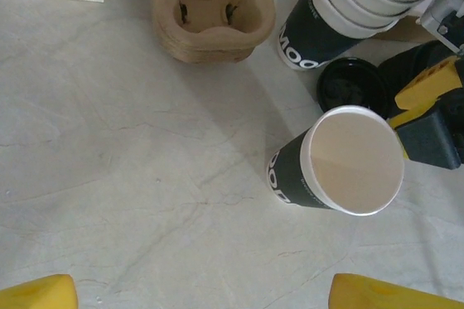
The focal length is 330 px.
Prompt: To point the jaws dead-on at the brown cup carrier, how much should they move horizontally and vertically in the gripper's frame?
(a) right 1.3 centimeters, then up 6.9 centimeters (b) right 1.3 centimeters, then down 6.9 centimeters
Response: (a) right 1.3 centimeters, then up 6.9 centimeters

Prompt: Along the approach vector, what's the offset from the TCP to the brown cup carrier?
(a) 15.3 centimeters (b) 29.2 centimeters (c) 55.6 centimeters (d) 105.9 centimeters
Response: (b) 29.2 centimeters

Prompt: Camera-to-round black lid range?
(a) 38.8 centimeters (b) 64.1 centimeters
Response: (a) 38.8 centimeters

Prompt: Determine the left-right offset of the round black lid from the fingertips.
(a) left 18.1 centimeters (b) right 18.1 centimeters
Response: (b) right 18.1 centimeters

